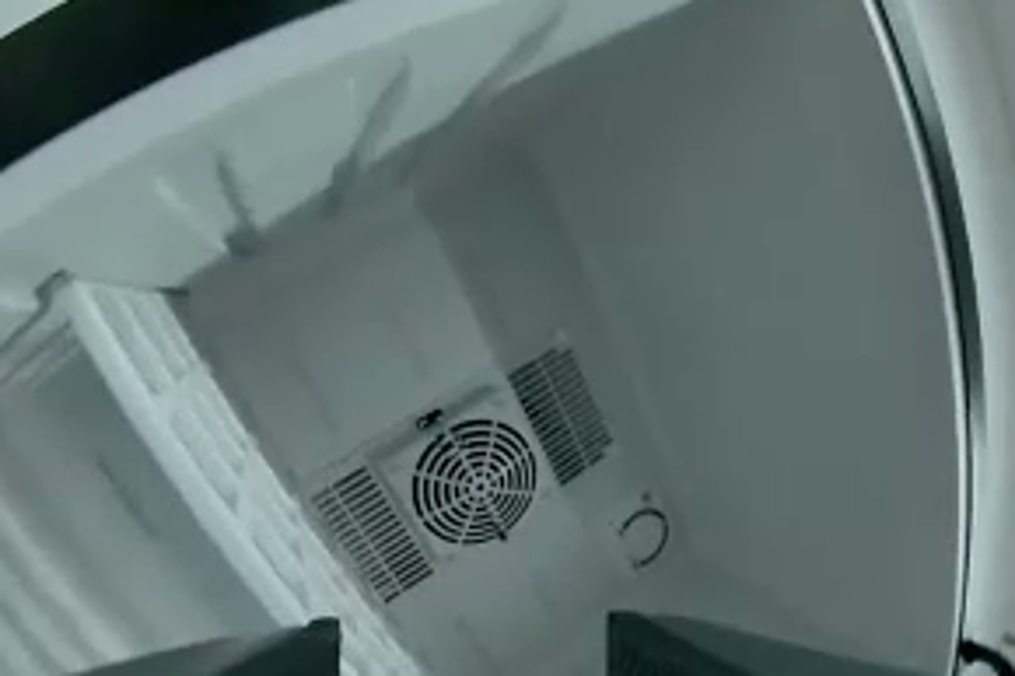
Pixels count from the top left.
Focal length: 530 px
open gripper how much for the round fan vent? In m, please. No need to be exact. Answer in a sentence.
It measures about 0.08 m.
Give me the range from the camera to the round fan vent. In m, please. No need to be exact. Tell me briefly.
About 0.33 m from the camera.
